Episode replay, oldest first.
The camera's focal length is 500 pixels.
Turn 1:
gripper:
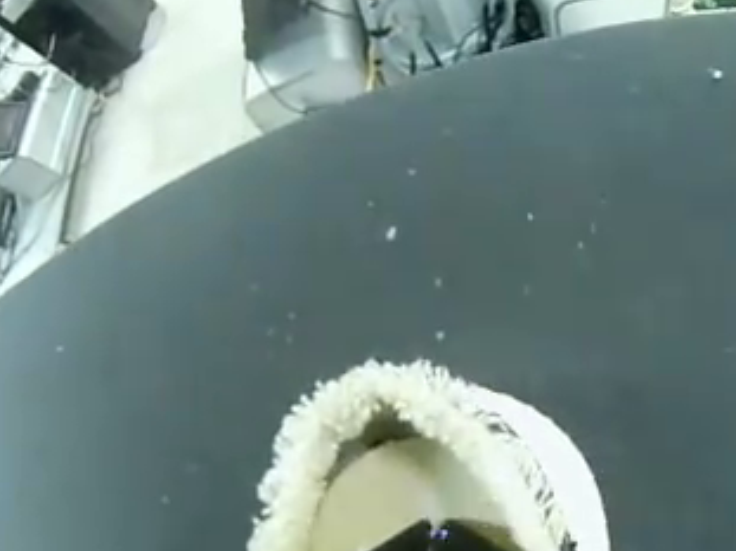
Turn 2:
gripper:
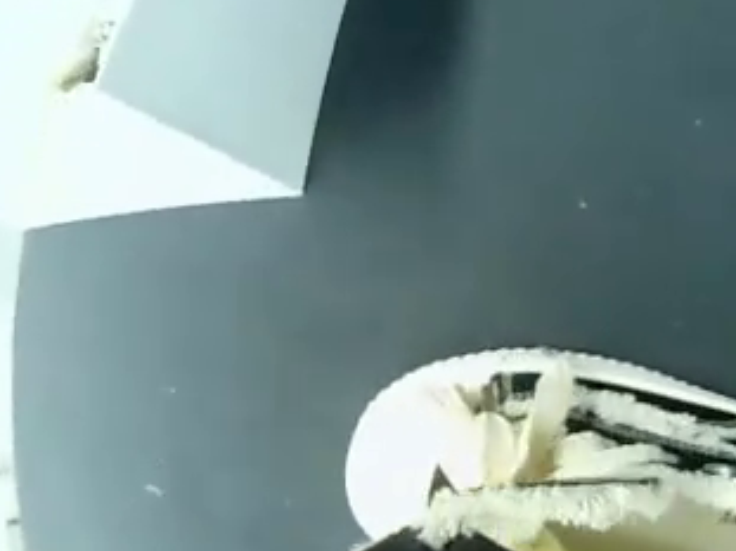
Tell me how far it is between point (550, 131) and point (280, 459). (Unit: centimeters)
21.9 cm

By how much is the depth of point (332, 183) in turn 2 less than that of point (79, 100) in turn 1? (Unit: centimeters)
136.8 cm

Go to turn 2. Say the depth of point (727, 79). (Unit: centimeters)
18.9 cm

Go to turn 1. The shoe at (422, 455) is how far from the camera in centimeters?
9.5 cm

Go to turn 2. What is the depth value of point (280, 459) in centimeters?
25.5 cm

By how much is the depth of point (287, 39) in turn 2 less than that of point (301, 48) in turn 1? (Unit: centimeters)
60.7 cm

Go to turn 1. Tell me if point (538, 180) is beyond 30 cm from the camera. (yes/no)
no

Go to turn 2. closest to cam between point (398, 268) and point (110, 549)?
point (398, 268)

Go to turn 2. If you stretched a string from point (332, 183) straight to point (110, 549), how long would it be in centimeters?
32.4 cm

